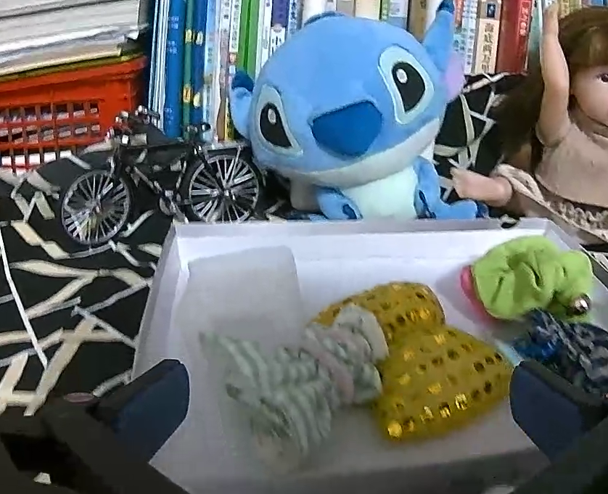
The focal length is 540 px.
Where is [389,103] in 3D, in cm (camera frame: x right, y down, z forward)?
(5.6, -9.6, 34.9)

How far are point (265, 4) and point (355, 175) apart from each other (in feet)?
0.621

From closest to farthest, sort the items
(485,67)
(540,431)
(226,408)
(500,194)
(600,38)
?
(540,431) < (226,408) < (600,38) < (500,194) < (485,67)

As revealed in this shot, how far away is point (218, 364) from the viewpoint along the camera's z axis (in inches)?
9.27

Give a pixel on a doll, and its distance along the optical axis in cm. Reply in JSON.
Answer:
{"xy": [604, 127], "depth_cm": 41.3}

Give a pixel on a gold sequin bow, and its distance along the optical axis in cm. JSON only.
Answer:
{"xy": [429, 366], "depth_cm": 25.7}

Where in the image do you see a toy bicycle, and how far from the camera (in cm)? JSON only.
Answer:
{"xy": [161, 185], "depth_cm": 45.3}

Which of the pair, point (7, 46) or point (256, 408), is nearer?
point (256, 408)

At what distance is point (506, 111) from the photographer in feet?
1.564

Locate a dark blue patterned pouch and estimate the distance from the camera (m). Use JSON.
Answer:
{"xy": [589, 352], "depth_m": 0.250}

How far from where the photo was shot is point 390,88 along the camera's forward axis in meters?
0.347

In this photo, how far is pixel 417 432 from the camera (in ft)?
0.777

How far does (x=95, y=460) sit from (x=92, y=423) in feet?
0.042

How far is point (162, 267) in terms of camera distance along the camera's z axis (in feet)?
1.097

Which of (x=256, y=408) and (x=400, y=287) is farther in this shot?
(x=400, y=287)

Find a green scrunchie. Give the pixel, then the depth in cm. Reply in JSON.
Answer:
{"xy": [531, 276], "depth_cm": 30.2}

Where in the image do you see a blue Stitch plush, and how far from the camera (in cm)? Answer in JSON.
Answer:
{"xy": [357, 112], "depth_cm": 34.4}

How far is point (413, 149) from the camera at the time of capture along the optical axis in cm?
38.4

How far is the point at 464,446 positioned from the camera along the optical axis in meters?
0.237

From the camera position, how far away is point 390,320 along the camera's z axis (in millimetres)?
284

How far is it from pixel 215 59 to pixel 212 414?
315mm

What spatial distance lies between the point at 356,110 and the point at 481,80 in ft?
0.672

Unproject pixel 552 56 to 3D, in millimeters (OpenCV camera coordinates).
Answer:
(206, -160, 400)
